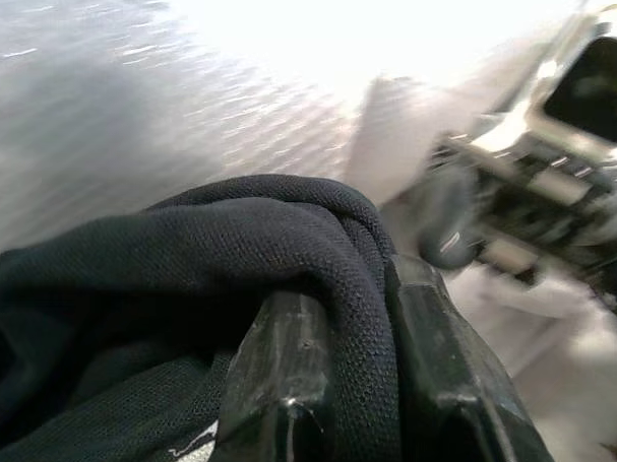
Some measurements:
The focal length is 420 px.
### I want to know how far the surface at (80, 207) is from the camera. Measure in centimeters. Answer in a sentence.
From the look of it, the surface at (80, 207) is 18.0 cm from the camera.

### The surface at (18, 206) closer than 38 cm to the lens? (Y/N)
Y

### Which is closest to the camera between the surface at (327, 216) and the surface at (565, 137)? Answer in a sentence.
Between the surface at (327, 216) and the surface at (565, 137), the one closer to the camera is the surface at (327, 216).

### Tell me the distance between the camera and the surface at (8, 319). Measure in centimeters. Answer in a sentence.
From the look of it, the surface at (8, 319) is 9.8 cm from the camera.

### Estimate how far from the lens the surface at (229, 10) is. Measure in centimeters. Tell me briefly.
The depth at the surface at (229, 10) is 16.6 cm.

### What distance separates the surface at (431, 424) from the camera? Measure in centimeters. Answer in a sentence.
The distance from the camera to the surface at (431, 424) comes out to 5.6 cm.

